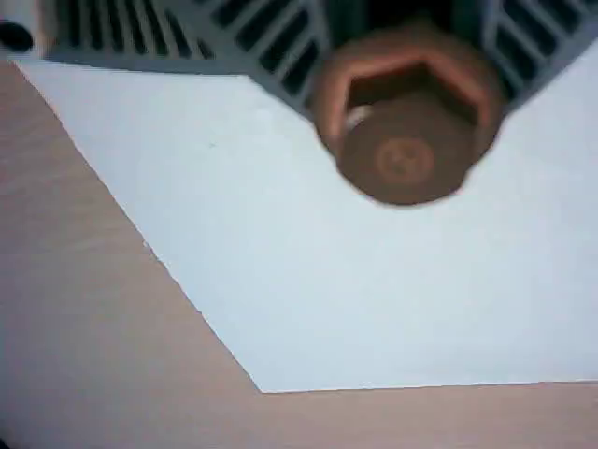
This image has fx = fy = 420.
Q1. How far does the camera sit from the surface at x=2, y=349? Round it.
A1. 20cm.

